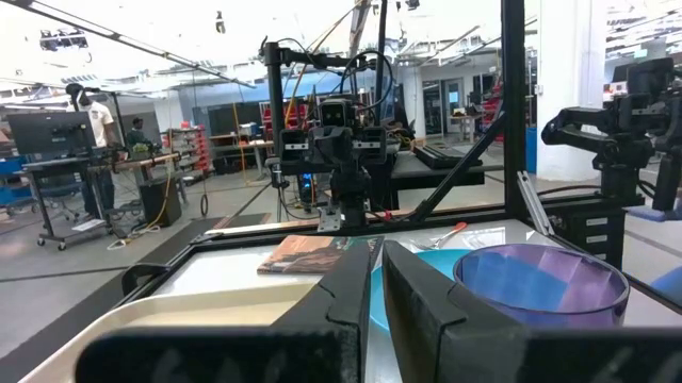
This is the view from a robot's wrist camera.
Input: Estimate the real-world distance between the spot at pixel (296, 249) and the spot at pixel (252, 239). Report lengths in millimetres.
Output: 188
Input: What depth would a depth sensor at the camera report for the spot at pixel (459, 296)? Report lengths in millimetres.
Output: 69
Input: In this photo, does the spot at pixel (350, 295) lie less than 50 mm from the point the shot was taken from?
Output: no
Input: Checking: how far is the spot at pixel (296, 249) from my camera right now? Report lengths in millimetres.
Output: 809
